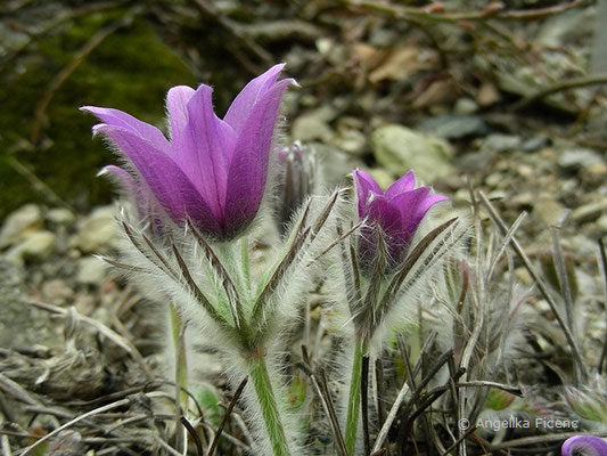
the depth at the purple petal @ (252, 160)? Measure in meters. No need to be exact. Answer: 0.21 m
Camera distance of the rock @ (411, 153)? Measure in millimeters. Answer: 401 mm
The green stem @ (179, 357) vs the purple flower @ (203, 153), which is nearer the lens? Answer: the purple flower
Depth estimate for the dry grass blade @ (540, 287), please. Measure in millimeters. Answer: 261 mm
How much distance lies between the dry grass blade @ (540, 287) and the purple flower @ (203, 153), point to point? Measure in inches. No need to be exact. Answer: 4 in
